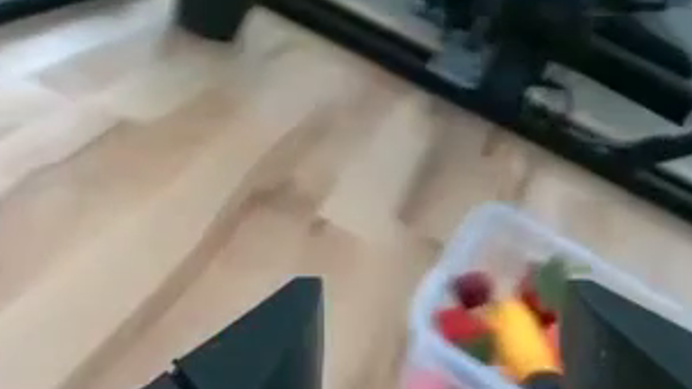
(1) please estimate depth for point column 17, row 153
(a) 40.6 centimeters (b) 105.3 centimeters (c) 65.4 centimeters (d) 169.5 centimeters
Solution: (a) 40.6 centimeters
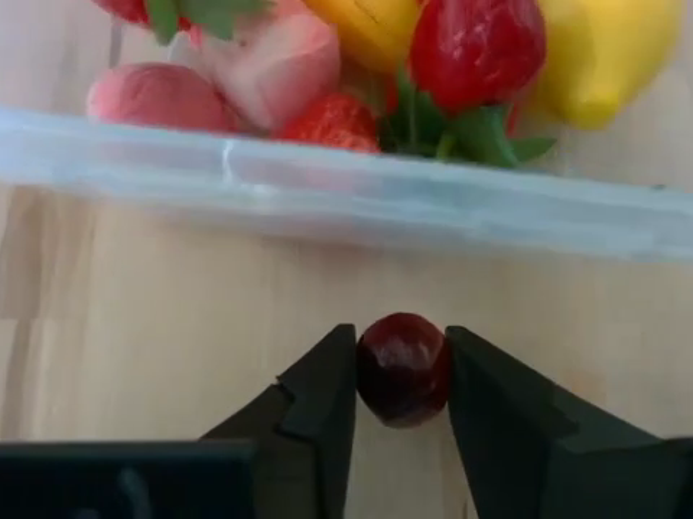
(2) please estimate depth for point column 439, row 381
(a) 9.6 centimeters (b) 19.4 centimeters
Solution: (a) 9.6 centimeters
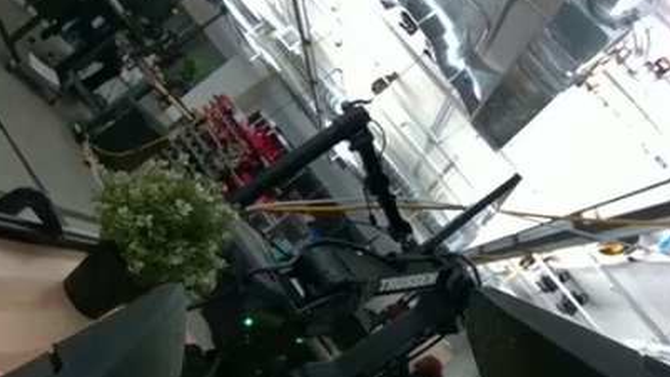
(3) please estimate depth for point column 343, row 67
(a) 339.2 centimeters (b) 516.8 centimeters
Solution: (b) 516.8 centimeters
